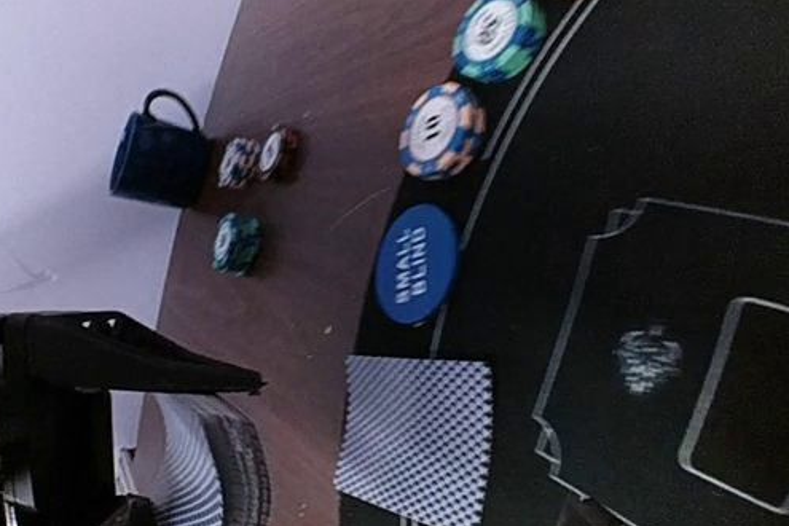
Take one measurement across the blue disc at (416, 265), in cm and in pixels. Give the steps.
True size ~ 4.9 cm
Edge pixels: (412, 324), (421, 204)
Size in pixels = sqrt((421 - 412)**2 + (324 - 204)**2) = 120 px
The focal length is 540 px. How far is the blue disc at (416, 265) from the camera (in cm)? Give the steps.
Depth = focal length * true size / size in pixels = 540 * 4.9 / 120 = 22.1 cm
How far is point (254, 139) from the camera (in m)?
0.425
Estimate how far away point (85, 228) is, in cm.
58.8
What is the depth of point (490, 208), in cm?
19.3
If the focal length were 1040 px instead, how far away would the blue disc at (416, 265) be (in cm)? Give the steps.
Depth = focal length * true size / size in pixels = 1040 * 4.9 / 120 = 42.5 cm
